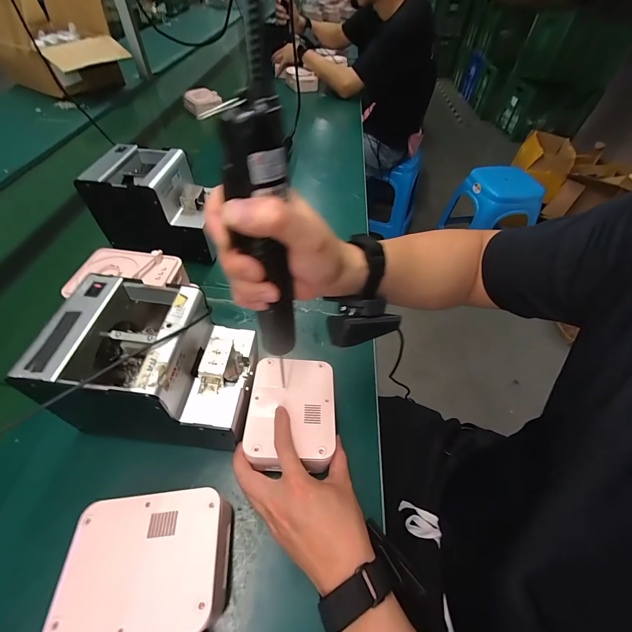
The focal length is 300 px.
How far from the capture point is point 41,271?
524mm

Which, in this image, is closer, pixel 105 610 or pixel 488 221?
pixel 105 610

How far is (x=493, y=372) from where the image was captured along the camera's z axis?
50.16 inches

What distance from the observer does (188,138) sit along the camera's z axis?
3.765 feet

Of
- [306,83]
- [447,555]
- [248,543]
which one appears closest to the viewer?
[248,543]

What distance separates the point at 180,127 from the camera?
1111 mm

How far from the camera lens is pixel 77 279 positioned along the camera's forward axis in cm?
39.2

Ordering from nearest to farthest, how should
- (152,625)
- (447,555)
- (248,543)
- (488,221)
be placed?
(152,625) → (248,543) → (447,555) → (488,221)

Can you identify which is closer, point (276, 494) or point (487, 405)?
point (276, 494)

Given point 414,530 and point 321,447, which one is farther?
point 414,530

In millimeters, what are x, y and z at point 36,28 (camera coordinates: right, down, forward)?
(-983, -1010, 1061)

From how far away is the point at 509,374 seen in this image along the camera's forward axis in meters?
1.260

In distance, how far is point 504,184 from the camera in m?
1.381

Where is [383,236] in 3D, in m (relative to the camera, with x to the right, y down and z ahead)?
(0.384, -0.449, 1.708)

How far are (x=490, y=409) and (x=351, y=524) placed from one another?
1.195 meters

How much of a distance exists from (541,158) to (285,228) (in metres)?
2.156

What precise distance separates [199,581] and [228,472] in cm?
11.1

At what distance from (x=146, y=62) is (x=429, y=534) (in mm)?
1698

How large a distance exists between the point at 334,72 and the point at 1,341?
4.206 ft

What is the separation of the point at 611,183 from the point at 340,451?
2132 millimetres

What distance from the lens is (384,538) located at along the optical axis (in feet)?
1.011

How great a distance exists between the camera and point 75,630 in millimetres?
229

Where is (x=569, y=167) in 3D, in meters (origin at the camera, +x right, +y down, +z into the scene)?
(1.396, -0.817, 1.661)
